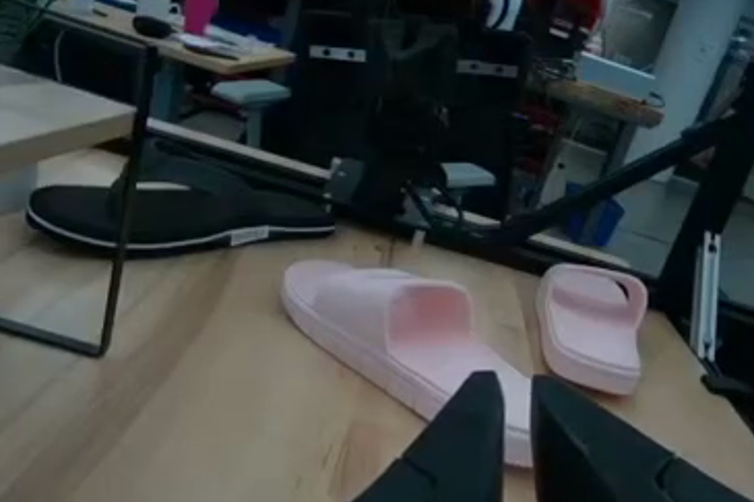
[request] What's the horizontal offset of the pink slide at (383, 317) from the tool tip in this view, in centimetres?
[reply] 5.9 cm left
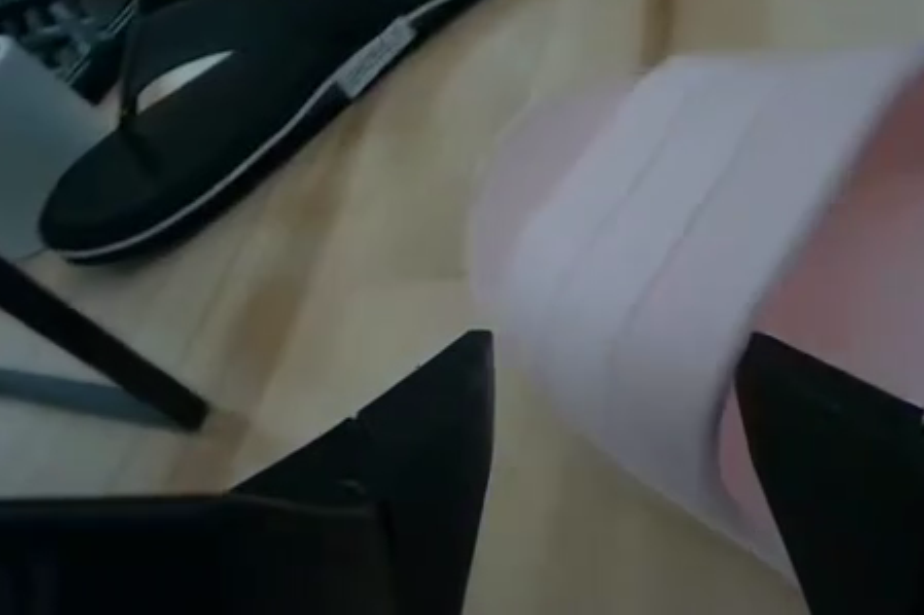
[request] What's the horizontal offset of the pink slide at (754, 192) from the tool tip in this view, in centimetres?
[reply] 2.4 cm right
